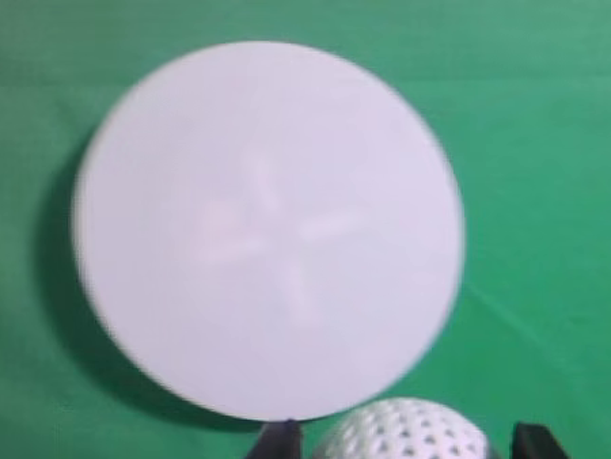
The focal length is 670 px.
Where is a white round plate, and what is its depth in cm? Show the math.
Location: (270, 236)
Opposite edges: (73, 231), (463, 231)
Size in pixels = 463 - 73 = 390 px
Actual size ≈ 12.3 cm
Distance = focal length · actual size / size in pixels = 670 · 12.3 / 390 = 21.1 cm
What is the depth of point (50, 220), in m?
0.22
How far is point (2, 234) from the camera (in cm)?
22.2
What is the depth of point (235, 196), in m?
0.21
